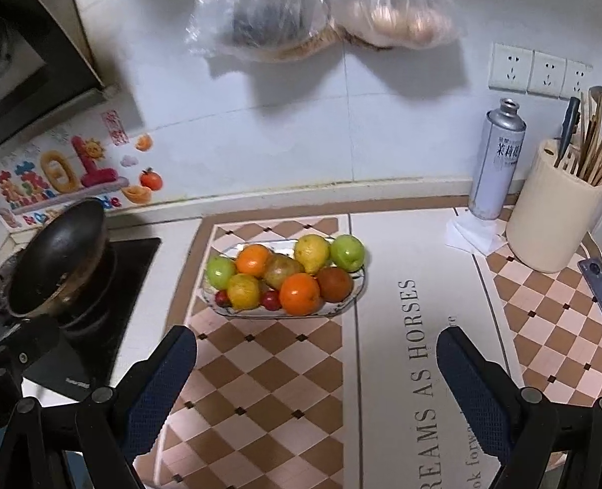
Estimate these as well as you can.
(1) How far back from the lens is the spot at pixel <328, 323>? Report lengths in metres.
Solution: Its depth is about 0.468 m.
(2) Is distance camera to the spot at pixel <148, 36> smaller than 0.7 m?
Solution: Yep
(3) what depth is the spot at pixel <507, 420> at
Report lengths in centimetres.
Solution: Looks like 5.8 cm.
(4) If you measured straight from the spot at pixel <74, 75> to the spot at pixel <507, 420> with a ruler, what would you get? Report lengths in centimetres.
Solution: Roughly 61.3 cm.
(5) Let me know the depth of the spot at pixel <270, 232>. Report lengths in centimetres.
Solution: 62.7 cm or so.
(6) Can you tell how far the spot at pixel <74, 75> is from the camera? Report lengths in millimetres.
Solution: About 352 mm.
